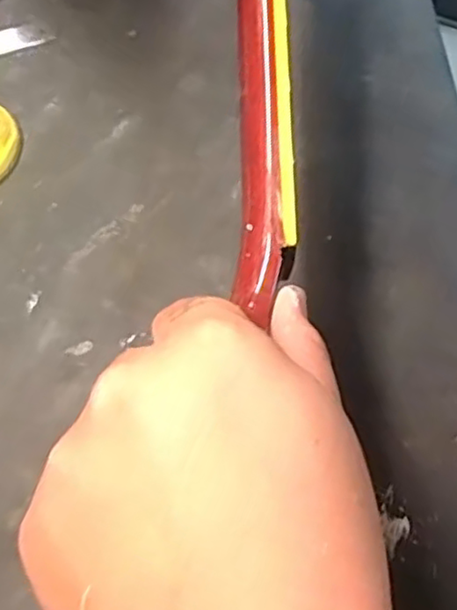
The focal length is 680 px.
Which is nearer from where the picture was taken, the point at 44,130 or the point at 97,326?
the point at 97,326

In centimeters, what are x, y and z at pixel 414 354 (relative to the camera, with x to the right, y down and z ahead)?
(8.8, 2.3, 31.9)

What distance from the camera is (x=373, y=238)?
34.9cm

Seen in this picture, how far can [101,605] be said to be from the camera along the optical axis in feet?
0.568

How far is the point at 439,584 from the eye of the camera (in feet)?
0.894

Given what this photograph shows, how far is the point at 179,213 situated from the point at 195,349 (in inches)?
7.28

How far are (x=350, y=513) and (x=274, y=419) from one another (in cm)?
3.1

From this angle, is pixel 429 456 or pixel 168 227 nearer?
pixel 429 456

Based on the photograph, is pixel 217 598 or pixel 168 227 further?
pixel 168 227

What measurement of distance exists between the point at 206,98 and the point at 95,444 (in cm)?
26.2

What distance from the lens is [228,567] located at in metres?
0.162

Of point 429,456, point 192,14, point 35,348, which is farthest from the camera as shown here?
point 192,14

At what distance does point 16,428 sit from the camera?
31.2 centimetres

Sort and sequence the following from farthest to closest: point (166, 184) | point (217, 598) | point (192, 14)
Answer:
1. point (192, 14)
2. point (166, 184)
3. point (217, 598)

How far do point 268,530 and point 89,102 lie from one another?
0.299m

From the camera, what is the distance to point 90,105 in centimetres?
39.4

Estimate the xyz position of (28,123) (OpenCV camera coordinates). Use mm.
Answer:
(-112, -103, 390)

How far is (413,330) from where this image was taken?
1.066 ft

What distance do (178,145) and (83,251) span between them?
0.267ft

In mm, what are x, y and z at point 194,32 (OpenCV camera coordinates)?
(-21, -168, 416)

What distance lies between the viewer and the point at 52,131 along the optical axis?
1.271ft

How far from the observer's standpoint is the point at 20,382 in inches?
12.65

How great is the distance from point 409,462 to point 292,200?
0.418ft
